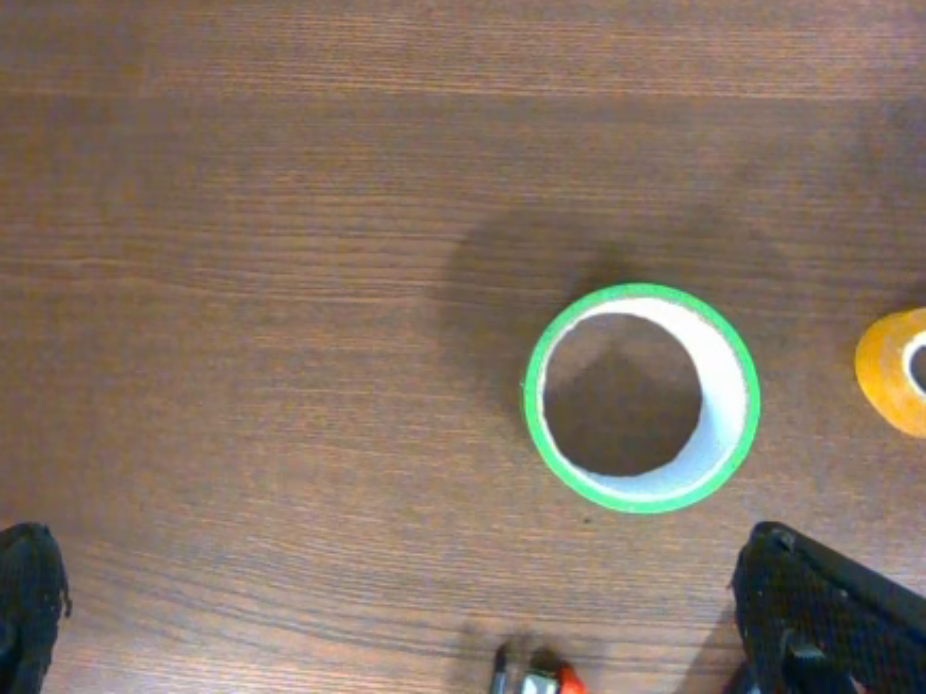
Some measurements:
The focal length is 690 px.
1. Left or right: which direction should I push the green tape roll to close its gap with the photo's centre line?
left
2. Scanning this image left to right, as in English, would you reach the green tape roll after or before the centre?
after
